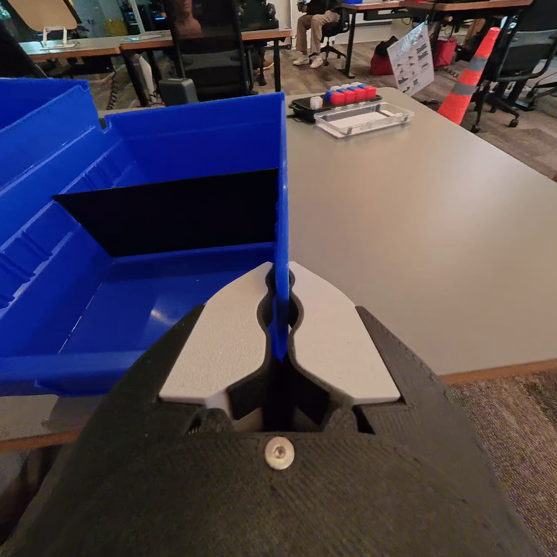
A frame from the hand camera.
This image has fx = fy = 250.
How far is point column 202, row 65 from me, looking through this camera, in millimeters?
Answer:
approximately 1796 millimeters
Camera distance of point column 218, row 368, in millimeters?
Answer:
approximately 71 millimeters
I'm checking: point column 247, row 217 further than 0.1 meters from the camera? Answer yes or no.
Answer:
yes
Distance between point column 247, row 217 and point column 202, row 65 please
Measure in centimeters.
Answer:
approximately 219.7 centimeters
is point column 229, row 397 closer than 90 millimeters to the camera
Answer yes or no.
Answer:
yes
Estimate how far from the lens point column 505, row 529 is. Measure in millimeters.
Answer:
approximately 43 millimeters
